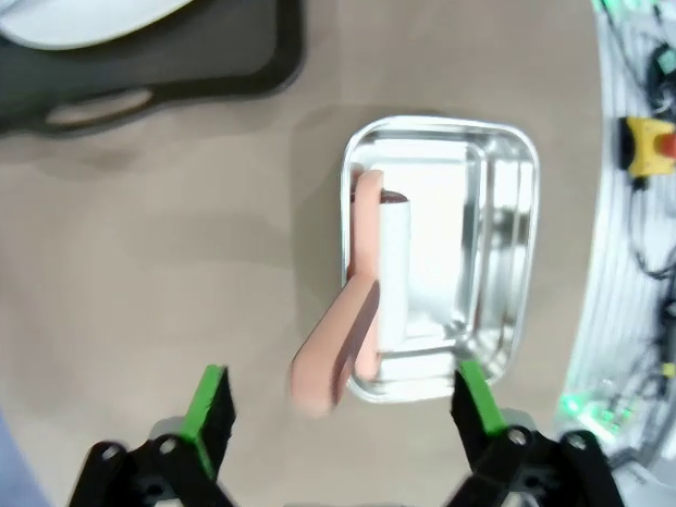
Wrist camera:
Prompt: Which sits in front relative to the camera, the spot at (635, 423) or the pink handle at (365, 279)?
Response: That's the pink handle at (365, 279).

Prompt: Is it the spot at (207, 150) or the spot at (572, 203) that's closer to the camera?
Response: The spot at (207, 150) sits closer.

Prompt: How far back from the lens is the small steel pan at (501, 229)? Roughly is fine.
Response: Its depth is about 27 cm.

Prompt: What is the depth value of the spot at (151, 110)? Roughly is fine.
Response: About 21 cm from the camera.

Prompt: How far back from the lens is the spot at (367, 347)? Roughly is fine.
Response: I'd say 25 cm.

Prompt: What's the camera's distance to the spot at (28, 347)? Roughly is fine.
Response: It's about 27 cm away.

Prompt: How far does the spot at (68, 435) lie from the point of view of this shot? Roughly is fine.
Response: Around 29 cm.

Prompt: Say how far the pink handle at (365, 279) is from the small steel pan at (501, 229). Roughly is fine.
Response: That's roughly 12 cm.

